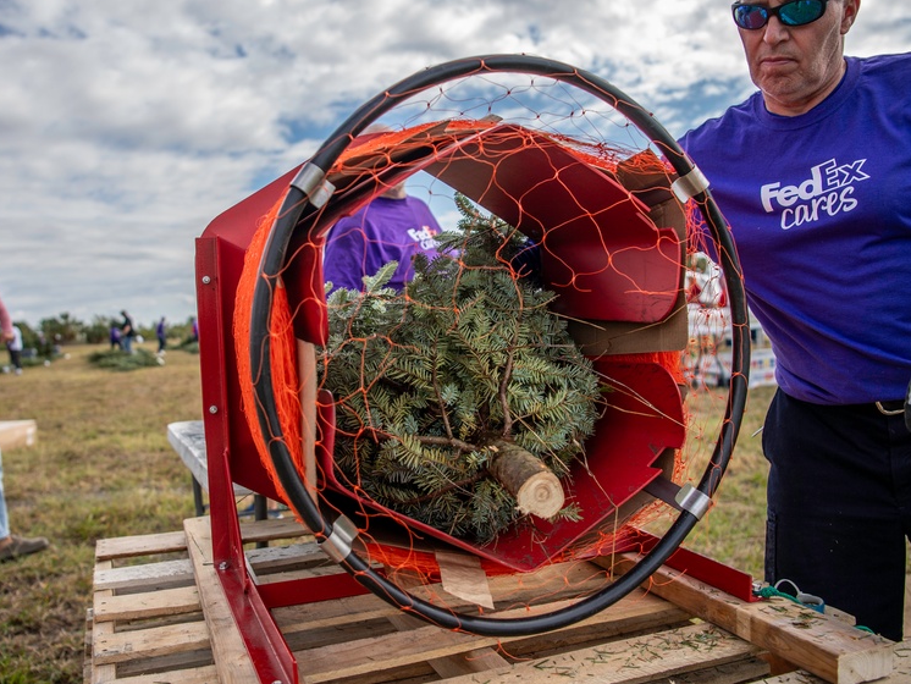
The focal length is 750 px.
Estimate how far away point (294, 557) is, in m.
2.28
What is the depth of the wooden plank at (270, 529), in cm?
236.6
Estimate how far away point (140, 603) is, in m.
1.91
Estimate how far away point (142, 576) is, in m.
2.13
